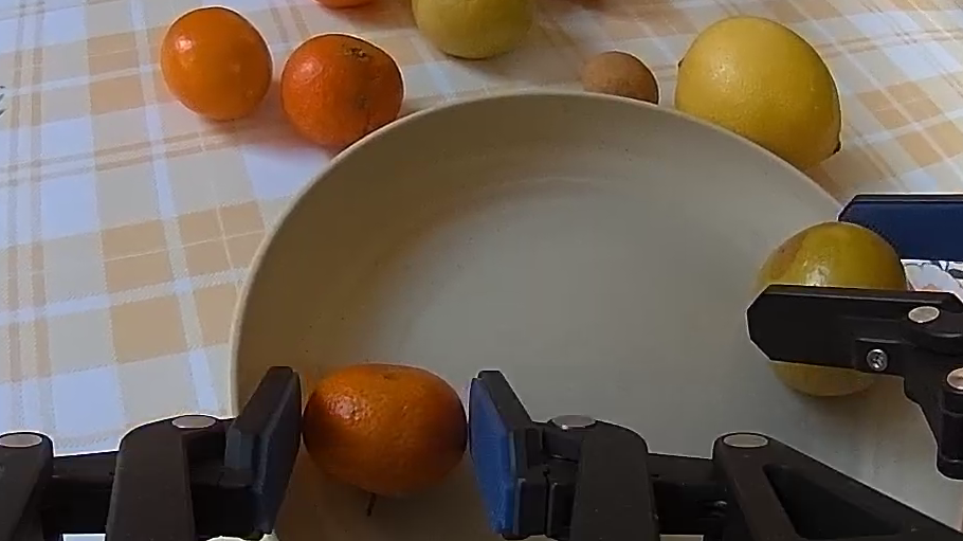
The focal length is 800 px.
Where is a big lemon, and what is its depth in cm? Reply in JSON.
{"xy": [750, 77], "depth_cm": 24.1}
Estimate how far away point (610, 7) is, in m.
0.34
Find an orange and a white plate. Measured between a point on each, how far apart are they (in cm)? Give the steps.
Orange: at (385, 427), depth ~ 14.0 cm
White plate: at (580, 245), depth ~ 23.3 cm
Offset in the image plane ~ 6.5 cm
Depth offset = 23.3 - 14.0 = 9.3 cm
Total distance = sqrt(offset in the image plane**2 + depth offset**2) = sqrt(6.5**2 + 9.3**2) = 11.3 cm
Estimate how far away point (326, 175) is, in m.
0.21
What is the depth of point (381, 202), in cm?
22.2
